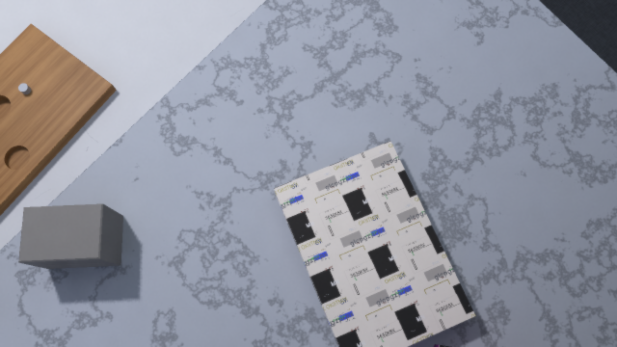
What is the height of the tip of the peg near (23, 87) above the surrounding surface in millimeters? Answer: 7 mm
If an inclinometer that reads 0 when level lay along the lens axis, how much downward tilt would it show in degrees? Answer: 74°
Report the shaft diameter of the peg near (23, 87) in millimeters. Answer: 9 mm
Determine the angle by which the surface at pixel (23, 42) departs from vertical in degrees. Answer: 90°
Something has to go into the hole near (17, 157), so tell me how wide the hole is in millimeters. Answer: 25 mm
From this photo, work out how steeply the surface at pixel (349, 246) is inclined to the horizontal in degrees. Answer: 0°
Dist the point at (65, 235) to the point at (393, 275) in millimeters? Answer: 287 mm
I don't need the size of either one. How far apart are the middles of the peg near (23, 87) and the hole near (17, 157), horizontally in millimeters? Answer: 71 mm
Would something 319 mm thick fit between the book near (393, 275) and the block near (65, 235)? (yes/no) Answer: no
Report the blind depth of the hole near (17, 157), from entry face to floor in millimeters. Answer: 6 mm
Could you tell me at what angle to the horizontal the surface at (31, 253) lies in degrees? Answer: 0°
